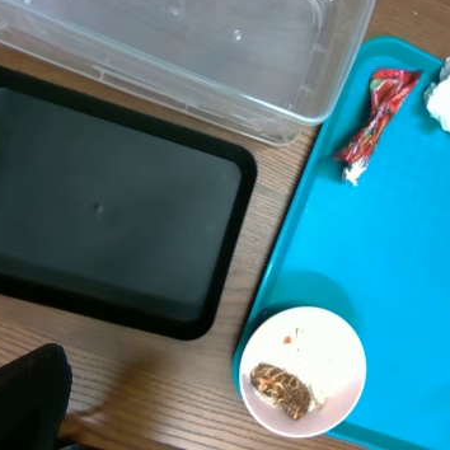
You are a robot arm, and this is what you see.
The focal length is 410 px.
Reading the camera's view from left to right, is the gripper reached before the red wrapper? Answer: Yes
Turning the picture 90 degrees anticlockwise into portrait, which half would hold the bowl located at (308,341), the top or bottom? Answer: Top
Which image half, right or left, should the arm drop a lid in so it is on the other side from the bowl located at (308,341)? Answer: Left
